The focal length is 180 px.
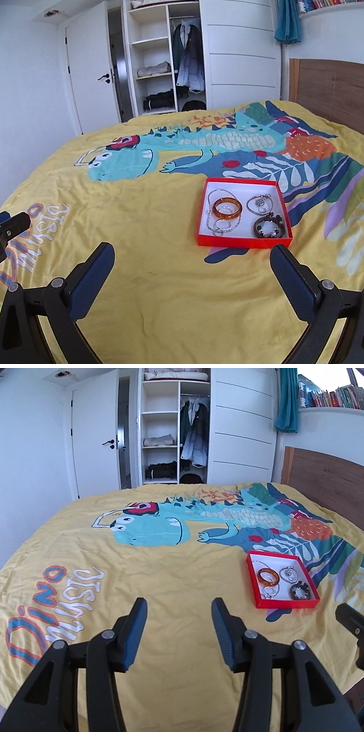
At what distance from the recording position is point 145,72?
1546 millimetres

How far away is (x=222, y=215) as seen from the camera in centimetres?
42.2

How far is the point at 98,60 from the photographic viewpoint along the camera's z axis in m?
1.571

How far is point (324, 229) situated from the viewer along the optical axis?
1.062 feet

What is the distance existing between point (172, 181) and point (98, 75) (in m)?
1.872

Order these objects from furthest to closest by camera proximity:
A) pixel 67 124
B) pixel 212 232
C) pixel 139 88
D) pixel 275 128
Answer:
pixel 67 124
pixel 139 88
pixel 275 128
pixel 212 232

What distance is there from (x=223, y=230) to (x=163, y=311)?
222 millimetres

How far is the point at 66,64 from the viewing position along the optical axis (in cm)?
173.5

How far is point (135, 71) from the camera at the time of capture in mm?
1496

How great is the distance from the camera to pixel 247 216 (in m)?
0.427

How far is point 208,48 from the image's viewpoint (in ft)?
4.206

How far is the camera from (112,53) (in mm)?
1575

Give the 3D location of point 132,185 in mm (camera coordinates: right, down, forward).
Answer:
(-164, 11, 593)

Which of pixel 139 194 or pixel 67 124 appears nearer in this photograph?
pixel 139 194

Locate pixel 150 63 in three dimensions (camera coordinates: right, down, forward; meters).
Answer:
(-0.379, -1.369, 1.779)

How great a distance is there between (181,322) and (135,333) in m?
0.084

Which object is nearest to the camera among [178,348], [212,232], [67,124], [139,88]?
[178,348]

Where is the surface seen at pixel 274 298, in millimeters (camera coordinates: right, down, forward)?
(155, 199, 236)

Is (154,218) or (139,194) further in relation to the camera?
(139,194)

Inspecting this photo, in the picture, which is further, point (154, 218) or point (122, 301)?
point (154, 218)

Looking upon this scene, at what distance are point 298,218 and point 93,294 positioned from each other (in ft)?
1.470

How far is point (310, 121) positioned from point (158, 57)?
1758 millimetres

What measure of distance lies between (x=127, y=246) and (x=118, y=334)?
0.207 metres
